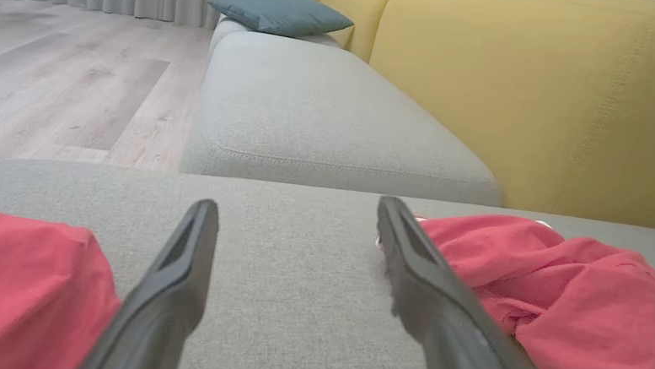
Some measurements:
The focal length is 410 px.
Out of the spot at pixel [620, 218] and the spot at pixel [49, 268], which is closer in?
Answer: the spot at pixel [49, 268]
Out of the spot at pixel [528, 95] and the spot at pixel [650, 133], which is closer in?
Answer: the spot at pixel [650, 133]
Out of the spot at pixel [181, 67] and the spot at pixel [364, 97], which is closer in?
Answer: the spot at pixel [364, 97]
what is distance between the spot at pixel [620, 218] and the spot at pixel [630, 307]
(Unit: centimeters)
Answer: roughly 59.1 centimetres
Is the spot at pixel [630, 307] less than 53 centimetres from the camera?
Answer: yes
